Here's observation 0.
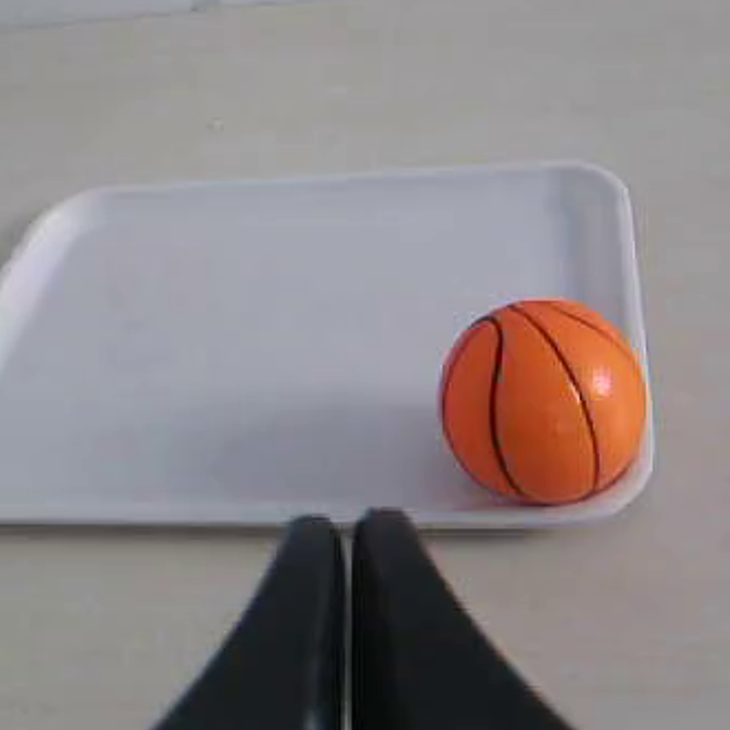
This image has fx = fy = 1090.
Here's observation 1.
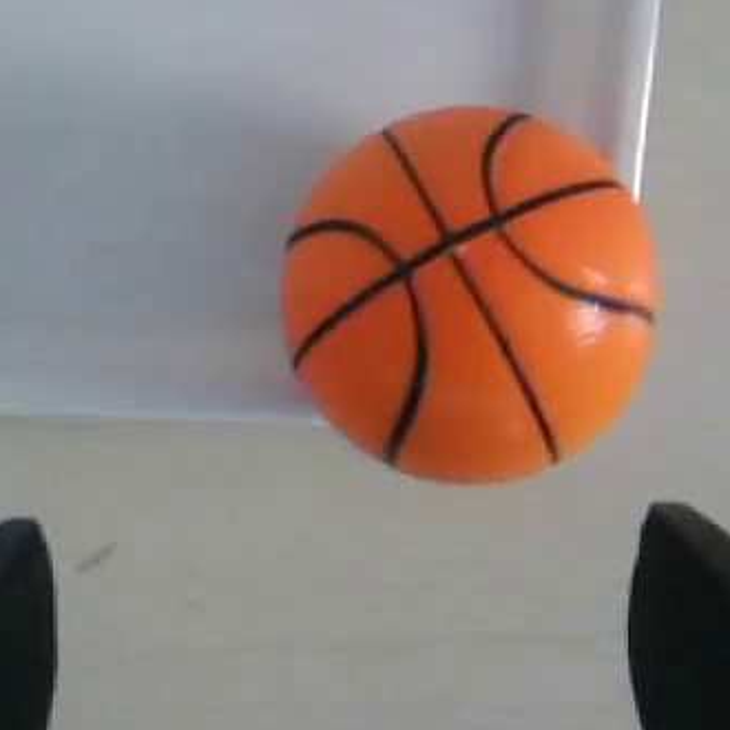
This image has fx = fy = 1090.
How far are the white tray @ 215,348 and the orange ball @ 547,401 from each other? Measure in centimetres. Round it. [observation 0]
16 cm.
